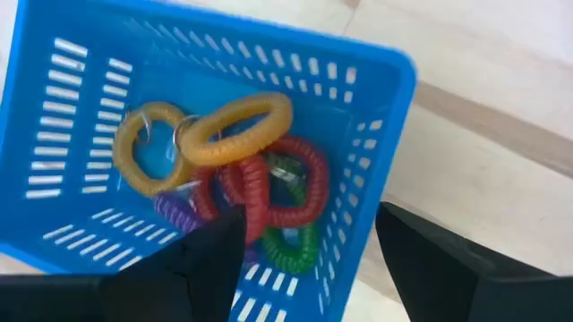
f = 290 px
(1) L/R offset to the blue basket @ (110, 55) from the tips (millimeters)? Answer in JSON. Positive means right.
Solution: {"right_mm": -105}
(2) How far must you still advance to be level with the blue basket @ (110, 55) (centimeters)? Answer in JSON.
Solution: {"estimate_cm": 6.7}
